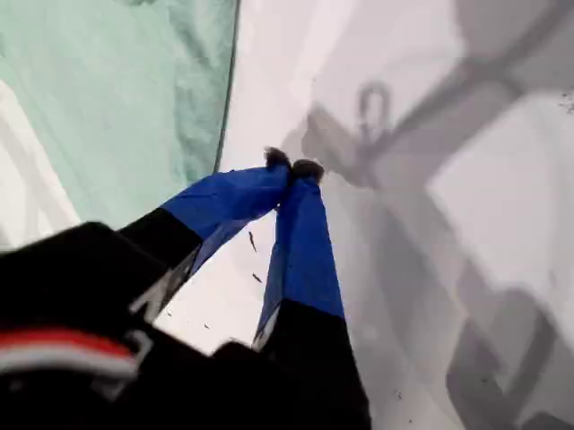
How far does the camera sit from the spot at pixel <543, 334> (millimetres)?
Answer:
Its depth is about 187 mm.
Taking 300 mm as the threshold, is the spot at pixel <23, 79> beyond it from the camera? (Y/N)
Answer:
Y
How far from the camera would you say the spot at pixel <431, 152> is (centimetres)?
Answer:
18.3 cm or so.
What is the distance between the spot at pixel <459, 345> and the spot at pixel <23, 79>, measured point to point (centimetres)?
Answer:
roughly 36.6 cm
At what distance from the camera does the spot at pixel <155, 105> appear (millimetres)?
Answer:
257 mm or so.
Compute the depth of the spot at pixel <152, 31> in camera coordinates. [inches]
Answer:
It's about 9.2 in away.
